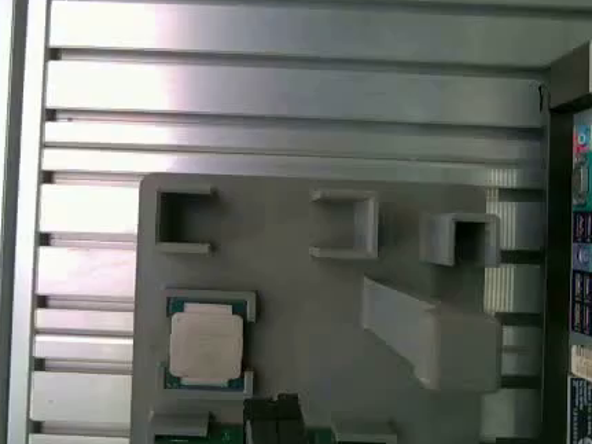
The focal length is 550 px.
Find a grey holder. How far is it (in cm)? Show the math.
Pixel: (452, 347)
Edges: (418, 378), (439, 304)
Apparent size = √((439 - 418)² + (378 - 304)²) = 77 px
Actual size ≈ 3.0 cm
Distance = focal length × actual size / apparent size = 550 × 3.0 / 77 = 21.4 cm
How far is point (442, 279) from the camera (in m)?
0.341
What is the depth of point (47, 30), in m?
0.353
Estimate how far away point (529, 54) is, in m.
0.350
